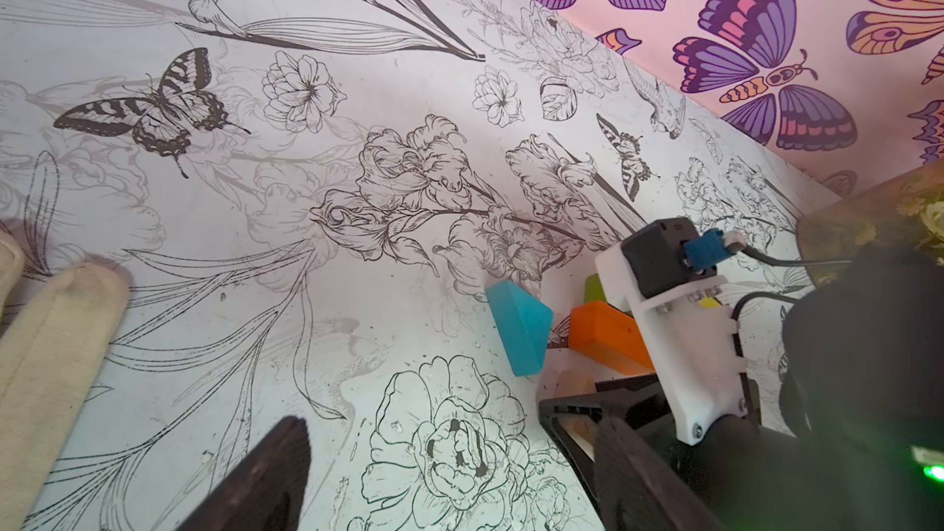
- How close are the fingertips to the skewed orange block, distance-wise? Reply in plain English.
- 0.225 m away.
